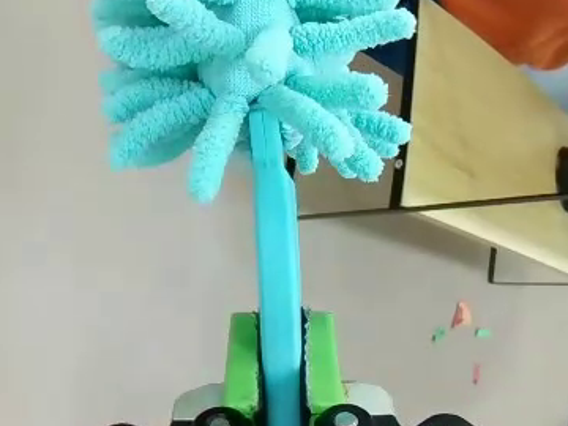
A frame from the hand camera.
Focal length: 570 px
> Report the depth value at the point at x=483, y=234. Round it.
53 cm
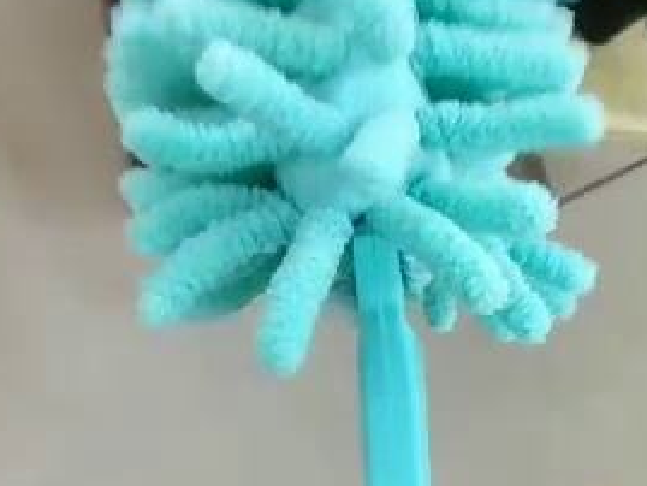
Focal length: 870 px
> Report the depth value at the point at x=10, y=10. Round it.
58 cm
